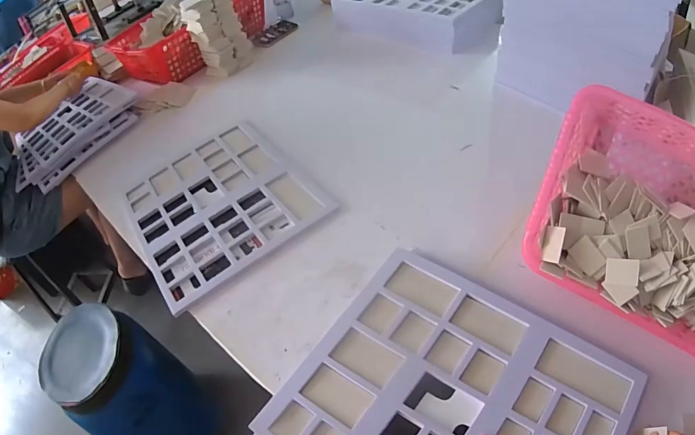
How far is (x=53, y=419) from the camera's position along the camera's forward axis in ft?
4.966

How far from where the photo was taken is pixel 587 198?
0.581 m

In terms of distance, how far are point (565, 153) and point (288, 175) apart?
1.771 ft

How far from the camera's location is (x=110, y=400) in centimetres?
89.7

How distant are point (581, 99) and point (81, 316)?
1.191 metres

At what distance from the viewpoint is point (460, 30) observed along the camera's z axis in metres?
1.165

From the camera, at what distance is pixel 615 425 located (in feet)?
1.424

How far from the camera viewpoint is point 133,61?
1351mm

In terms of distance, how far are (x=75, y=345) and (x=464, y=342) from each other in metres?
0.939

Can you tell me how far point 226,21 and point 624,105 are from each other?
110.0cm

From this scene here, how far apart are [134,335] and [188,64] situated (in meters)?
0.868

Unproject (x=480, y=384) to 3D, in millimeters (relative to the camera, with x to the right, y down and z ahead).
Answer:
(172, 212, 513)

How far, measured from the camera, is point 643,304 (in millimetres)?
535

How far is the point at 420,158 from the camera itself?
876 millimetres

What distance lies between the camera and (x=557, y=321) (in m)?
0.546

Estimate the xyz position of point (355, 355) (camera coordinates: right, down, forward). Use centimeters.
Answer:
(1.1, 18.7, 57.0)

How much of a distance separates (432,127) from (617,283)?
0.540 metres

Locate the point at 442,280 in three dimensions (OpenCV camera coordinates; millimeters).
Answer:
(139, 91, 624)
